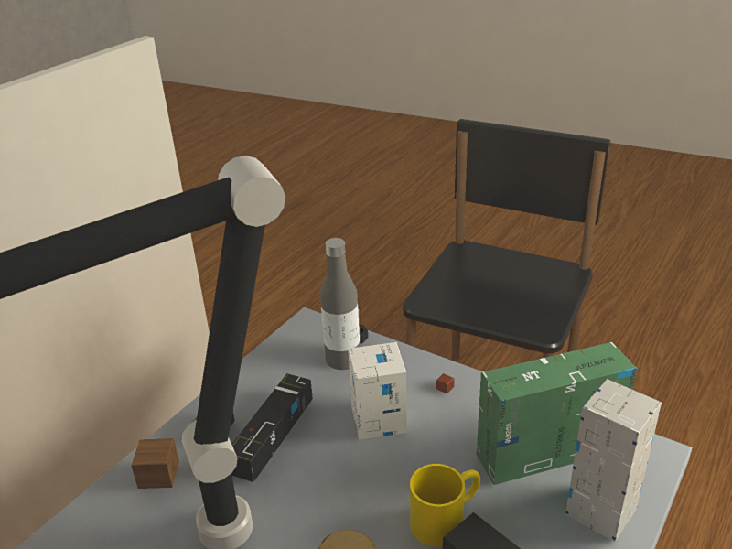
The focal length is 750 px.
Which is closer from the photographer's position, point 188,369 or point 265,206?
point 265,206

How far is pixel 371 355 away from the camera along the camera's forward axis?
3.643ft

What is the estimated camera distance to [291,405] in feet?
3.746

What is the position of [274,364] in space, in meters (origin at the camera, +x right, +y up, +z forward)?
(-0.157, -0.154, 1.290)

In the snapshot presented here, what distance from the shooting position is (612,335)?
264.4cm

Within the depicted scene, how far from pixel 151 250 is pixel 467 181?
105.5cm

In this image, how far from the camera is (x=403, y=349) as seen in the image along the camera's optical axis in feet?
4.306

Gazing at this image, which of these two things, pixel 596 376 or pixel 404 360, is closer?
pixel 596 376

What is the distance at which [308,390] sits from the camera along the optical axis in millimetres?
1191

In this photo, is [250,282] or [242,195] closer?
[242,195]

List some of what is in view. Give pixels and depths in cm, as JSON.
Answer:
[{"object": "block", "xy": [445, 383], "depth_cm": 120.2}, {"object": "box", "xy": [541, 409], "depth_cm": 99.7}, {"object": "cube", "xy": [155, 463], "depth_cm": 104.3}]

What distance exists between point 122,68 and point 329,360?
0.609 m

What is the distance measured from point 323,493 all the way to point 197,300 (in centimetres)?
68.3

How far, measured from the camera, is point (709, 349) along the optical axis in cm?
255.7

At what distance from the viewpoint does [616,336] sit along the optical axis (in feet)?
8.657

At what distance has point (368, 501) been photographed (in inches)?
40.74

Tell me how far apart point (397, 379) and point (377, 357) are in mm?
48

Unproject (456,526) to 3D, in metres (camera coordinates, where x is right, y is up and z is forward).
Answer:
(0.115, -0.321, 0.961)
